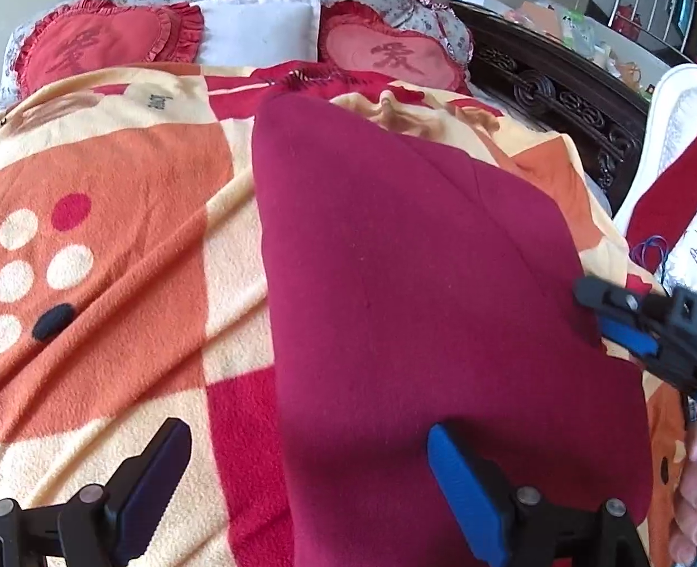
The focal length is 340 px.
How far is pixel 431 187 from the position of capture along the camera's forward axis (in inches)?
6.34

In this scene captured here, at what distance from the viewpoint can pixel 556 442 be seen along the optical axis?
11.1 centimetres

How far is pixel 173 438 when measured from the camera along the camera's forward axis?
0.085m

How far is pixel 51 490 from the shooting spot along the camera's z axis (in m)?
0.093

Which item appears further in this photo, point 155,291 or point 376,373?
point 155,291

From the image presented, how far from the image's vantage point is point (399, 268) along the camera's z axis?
0.134m

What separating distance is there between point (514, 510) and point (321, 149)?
0.162 metres

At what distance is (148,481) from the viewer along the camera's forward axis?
0.065m

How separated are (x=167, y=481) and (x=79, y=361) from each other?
0.117m

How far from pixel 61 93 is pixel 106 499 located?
1.506 feet

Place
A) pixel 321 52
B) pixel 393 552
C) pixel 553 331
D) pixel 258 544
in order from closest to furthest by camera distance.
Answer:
pixel 393 552
pixel 258 544
pixel 553 331
pixel 321 52

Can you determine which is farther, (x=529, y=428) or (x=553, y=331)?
(x=553, y=331)

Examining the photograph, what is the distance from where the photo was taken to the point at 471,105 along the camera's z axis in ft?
1.716

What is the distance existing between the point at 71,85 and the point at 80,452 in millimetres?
427

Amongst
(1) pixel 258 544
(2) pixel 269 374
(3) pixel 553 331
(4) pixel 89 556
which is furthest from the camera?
(2) pixel 269 374

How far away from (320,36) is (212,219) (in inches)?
29.43

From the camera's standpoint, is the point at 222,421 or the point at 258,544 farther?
the point at 222,421

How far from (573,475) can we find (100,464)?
21.8 cm

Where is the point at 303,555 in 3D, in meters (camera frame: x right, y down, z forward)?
(-0.013, 0.097, 0.093)

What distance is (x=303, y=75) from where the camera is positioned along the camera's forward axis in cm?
37.7

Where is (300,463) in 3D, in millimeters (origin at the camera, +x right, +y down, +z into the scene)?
(-15, 61, 104)

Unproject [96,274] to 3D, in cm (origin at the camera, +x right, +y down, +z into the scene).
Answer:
(-15.0, -1.1, 16.5)

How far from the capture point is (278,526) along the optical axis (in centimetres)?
11.8
